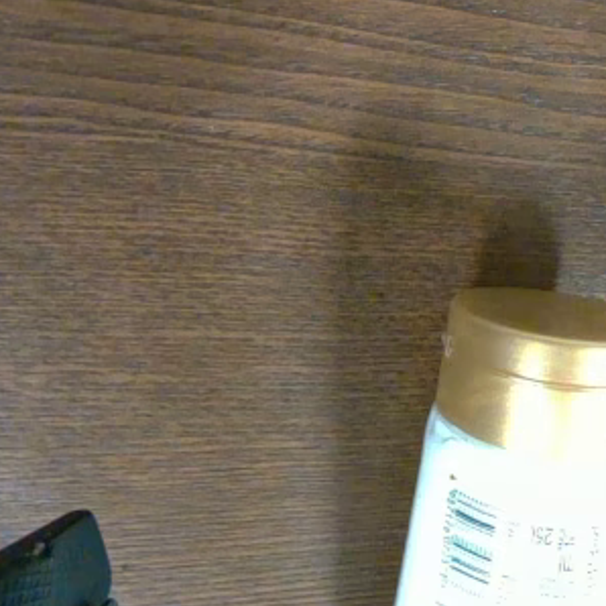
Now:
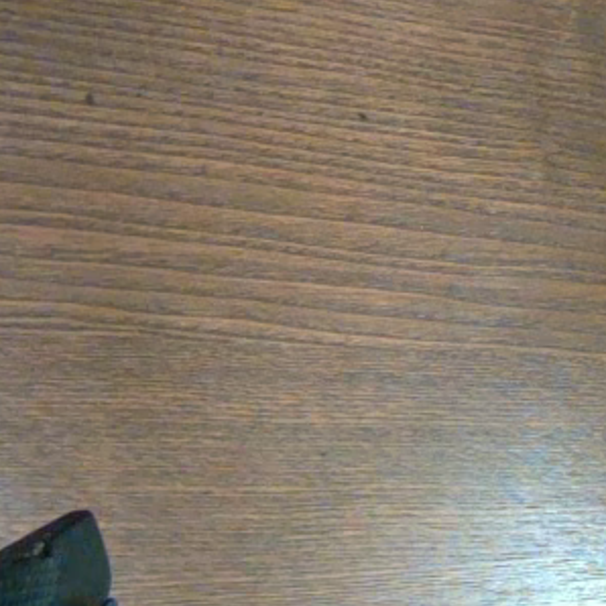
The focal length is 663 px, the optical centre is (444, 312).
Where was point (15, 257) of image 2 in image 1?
[3, 37]
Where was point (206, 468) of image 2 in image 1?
[245, 310]
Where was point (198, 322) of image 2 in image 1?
[230, 127]
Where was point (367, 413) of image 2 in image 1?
[431, 246]
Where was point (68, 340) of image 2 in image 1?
[74, 147]
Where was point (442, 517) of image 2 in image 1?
hidden
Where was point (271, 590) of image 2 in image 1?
[324, 457]
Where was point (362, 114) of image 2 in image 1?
out of view
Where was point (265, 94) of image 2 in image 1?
out of view
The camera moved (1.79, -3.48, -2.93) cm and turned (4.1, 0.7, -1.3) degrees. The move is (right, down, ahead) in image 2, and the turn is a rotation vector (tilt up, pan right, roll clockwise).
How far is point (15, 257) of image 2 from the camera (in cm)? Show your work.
In image 1: (3, 37)
Lens distortion: too large to triangulate
Estimated depth ~ 16.7 cm
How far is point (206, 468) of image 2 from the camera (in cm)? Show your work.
In image 1: (245, 310)
Lens distortion: small
Without the rotation = (245, 310) rotated by (-4.1, -0.7, 1.3) degrees = (235, 353)
Shift in y = 353 - 468 = -115 px
Pixels from centre = 353 - 312 = 41 px
Depth = (focal length * move down - pixels from centre * move ahead) / shift = (663 * (-3.48) - 41 * (-2.93)) / (-115) = (-2307.24 - (-120.13)) / (-115) = -2187.11 / (-115) = 19.0 cm
